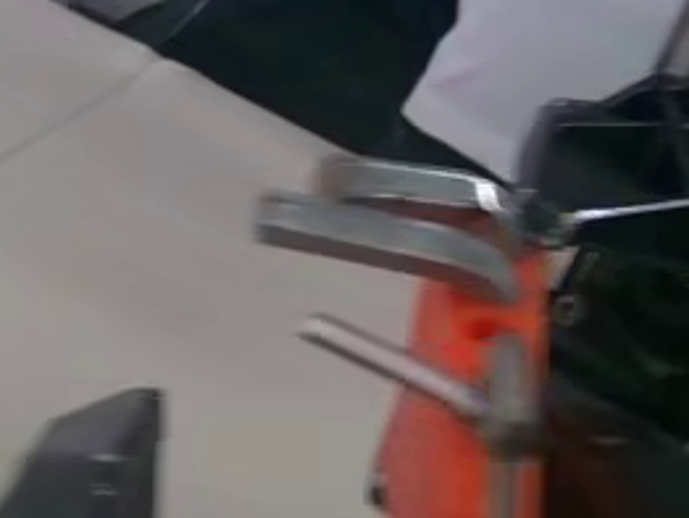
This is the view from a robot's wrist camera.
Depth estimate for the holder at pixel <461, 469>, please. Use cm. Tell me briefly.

The holder at pixel <461, 469> is at a depth of 8.2 centimetres.

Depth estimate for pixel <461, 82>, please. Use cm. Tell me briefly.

Pixel <461, 82> is at a depth of 79.1 centimetres.

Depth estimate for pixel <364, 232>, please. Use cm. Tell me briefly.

Pixel <364, 232> is at a depth of 8.9 centimetres.

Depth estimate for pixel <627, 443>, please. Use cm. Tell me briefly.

Pixel <627, 443> is at a depth of 8.6 centimetres.

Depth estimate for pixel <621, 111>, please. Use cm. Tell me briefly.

Pixel <621, 111> is at a depth of 15.6 centimetres.

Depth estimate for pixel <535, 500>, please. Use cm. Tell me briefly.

Pixel <535, 500> is at a depth of 8.5 centimetres.

